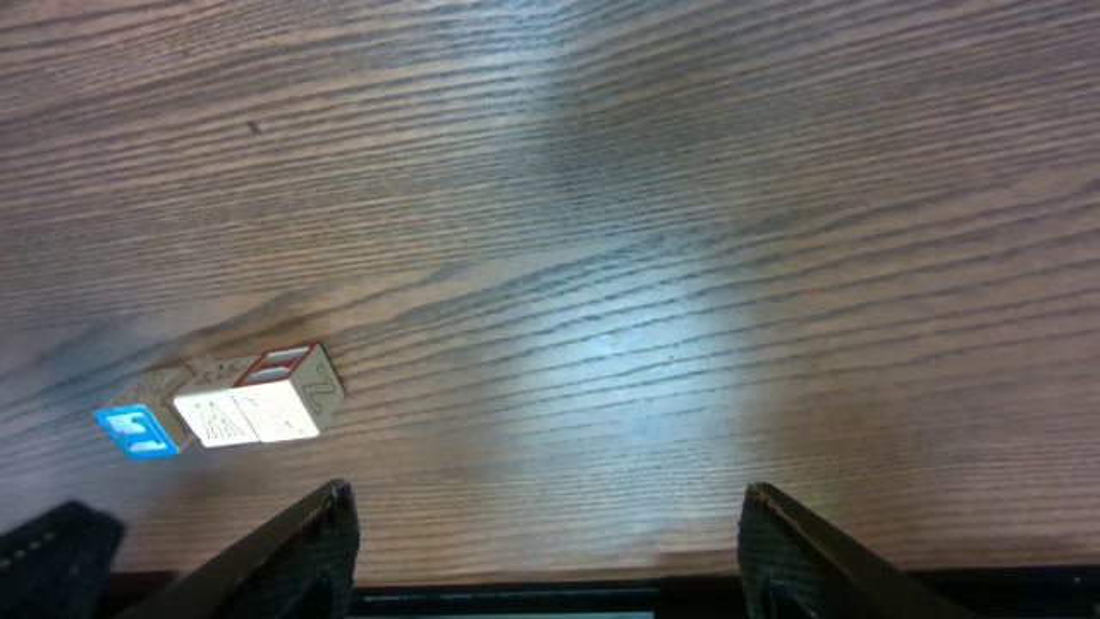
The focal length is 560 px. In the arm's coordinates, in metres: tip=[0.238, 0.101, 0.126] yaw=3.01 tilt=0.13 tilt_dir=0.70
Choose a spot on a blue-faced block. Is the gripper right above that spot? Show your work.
Blue-faced block: pixel (140, 420)
Where the gripper would land: (580, 221)
Error right in the image ~ -0.198 m
Error up in the image ~ -0.094 m
Image right, in the arm's axes = (cos(yaw), sin(yaw)) = (cos(3.01), sin(3.01)) = (-0.991, 0.131)
Image up, in the arm's axes = (-sin(yaw), cos(yaw)) = (-0.131, -0.991)
Move = error right * image right + error up * image up = -0.198 * (-0.991, 0.131) + (-0.094) * (-0.131, -0.991) = (0.209, 0.067) m
Target = tip + move = (0.238, 0.101) + (0.209, 0.067) = (0.447, 0.168) m
Distance to move = sqrt(0.209**2 + 0.067**2) = 0.219 m
Lined up (within 0.02 m)? 0.219 >= 0.02, so no
